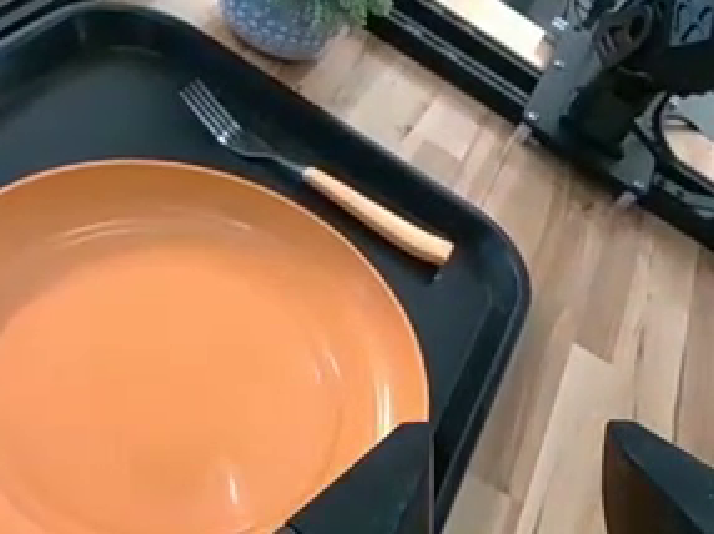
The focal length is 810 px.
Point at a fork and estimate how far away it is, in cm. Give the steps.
Position in the image: (418, 240)
Endpoints: (181, 95), (442, 261)
Apparent span = sqrt((442 - 181)^2 + (261 - 95)^2) = 309 px
True span ≈ 20.9 cm
Distance from the camera = focal length * true span / apparent span = 810 * 20.9 / 309 = 54.8 cm
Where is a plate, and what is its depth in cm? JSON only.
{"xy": [153, 353], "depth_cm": 41.4}
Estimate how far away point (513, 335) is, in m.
0.525
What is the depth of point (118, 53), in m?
0.544
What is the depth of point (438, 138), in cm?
65.3
